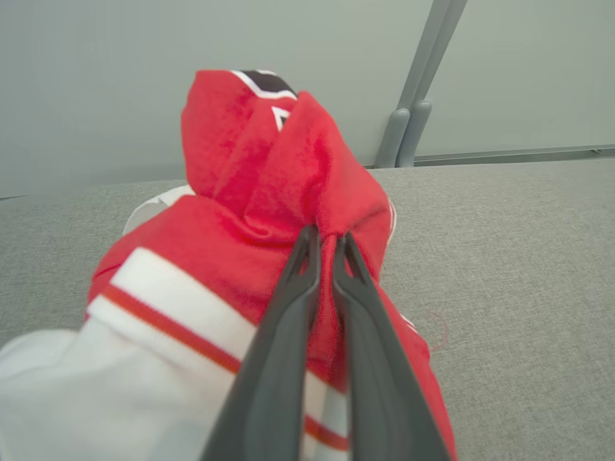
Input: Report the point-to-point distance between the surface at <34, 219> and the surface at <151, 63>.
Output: 276 millimetres.
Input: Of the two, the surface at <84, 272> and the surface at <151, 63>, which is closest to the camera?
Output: The surface at <84, 272>.
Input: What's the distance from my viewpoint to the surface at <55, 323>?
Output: 201 millimetres.
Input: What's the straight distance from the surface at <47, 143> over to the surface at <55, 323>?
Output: 420 millimetres.
